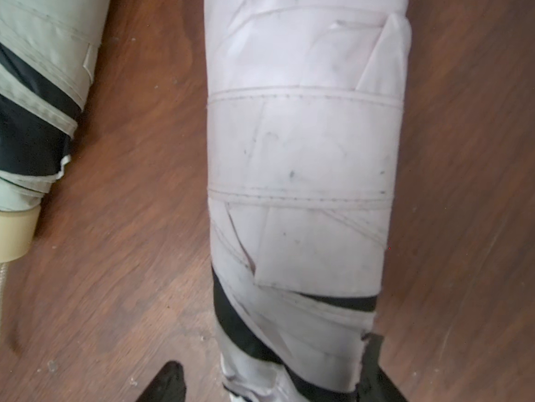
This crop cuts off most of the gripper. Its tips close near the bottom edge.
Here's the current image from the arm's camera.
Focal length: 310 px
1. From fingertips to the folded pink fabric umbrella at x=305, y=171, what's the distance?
61 millimeters away.
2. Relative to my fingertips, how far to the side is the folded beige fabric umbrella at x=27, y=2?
Roughly 85 millimeters left for the folded beige fabric umbrella at x=27, y=2.
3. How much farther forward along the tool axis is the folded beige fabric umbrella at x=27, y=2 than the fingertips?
About 58 millimeters, forward only.
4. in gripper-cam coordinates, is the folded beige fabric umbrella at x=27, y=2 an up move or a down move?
Up, in the camera frame.
